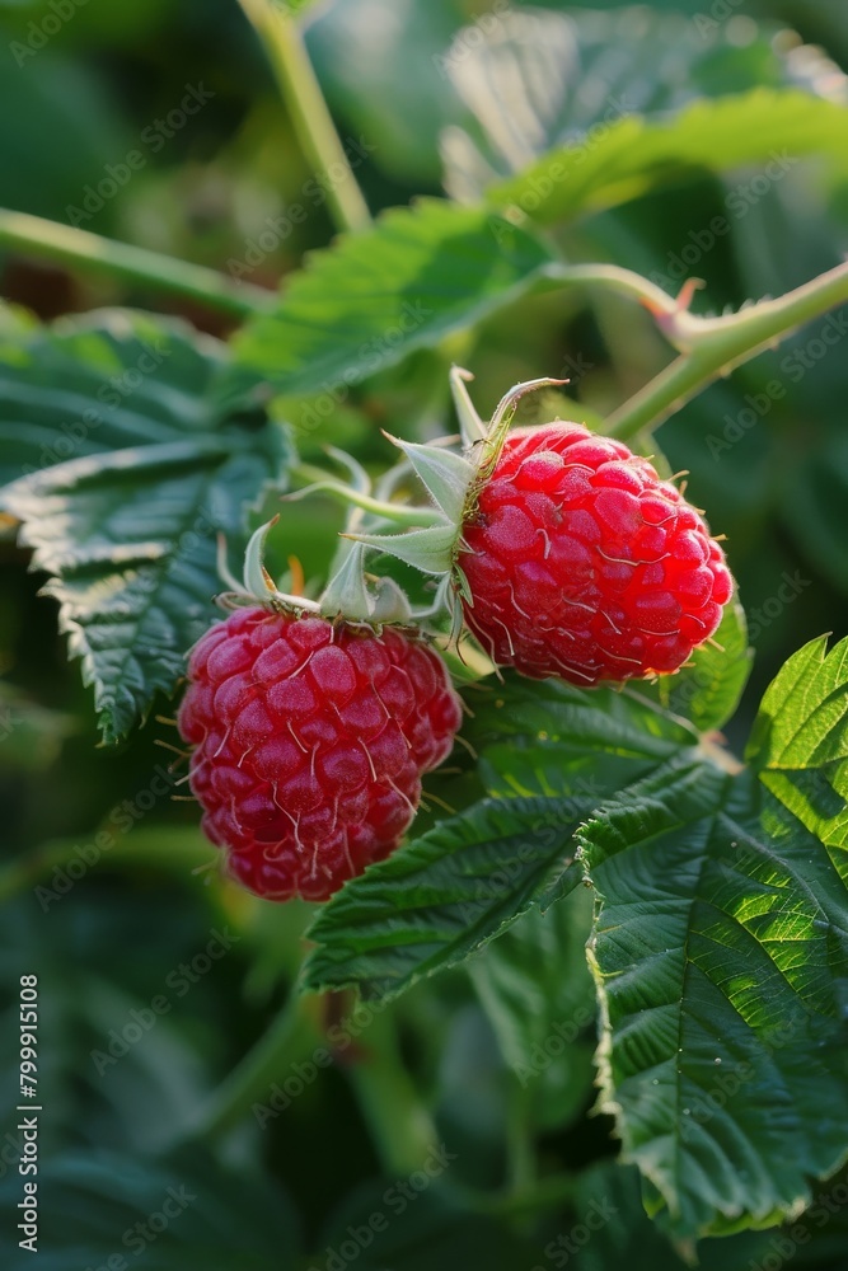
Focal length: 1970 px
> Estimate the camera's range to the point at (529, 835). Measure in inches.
I'd say 5.5 inches.
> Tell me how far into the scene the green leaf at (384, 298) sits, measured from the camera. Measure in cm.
17.1 centimeters.
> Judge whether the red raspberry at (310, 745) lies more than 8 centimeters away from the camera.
Yes.
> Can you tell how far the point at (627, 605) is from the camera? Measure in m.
It's about 0.132 meters away.
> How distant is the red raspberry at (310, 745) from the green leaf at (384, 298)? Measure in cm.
approx 5.1 centimeters
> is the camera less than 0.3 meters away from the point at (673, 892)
Yes.
